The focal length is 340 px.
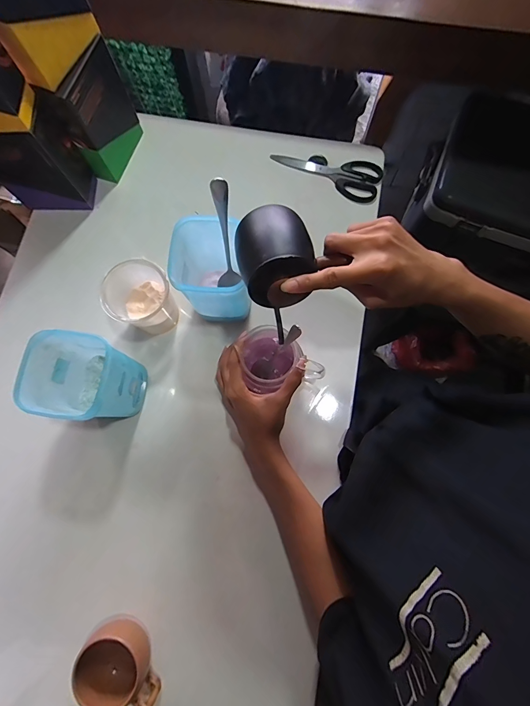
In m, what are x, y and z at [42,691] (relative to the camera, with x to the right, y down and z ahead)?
(-0.300, 0.456, 0.451)

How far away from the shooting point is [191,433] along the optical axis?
0.497m

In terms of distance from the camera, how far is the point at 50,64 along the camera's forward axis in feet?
1.337

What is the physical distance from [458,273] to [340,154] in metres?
0.364

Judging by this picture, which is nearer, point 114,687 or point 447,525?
point 447,525

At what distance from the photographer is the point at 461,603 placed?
0.210m

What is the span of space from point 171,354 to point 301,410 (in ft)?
0.715

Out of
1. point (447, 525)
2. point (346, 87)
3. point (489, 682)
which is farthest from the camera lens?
point (346, 87)

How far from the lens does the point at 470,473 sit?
25.8 cm

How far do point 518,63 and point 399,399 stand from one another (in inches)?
19.34

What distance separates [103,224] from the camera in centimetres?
57.9

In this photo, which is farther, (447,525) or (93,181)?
(93,181)

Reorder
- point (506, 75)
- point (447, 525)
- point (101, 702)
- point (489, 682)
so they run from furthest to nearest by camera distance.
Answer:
point (506, 75), point (101, 702), point (447, 525), point (489, 682)

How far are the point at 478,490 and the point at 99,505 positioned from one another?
1.514 feet

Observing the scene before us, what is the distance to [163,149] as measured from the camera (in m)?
0.568

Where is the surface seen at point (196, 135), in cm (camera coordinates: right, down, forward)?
(-11.7, -37.1, 57.1)

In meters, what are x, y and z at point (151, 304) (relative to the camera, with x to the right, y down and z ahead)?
(-0.164, -0.070, 0.485)

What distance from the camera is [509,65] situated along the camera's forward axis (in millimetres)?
468

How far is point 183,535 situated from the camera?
46.7cm

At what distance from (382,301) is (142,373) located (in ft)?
1.106

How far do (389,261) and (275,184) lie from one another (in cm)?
37.9

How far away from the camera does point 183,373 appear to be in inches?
20.27

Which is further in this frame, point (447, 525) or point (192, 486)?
point (192, 486)
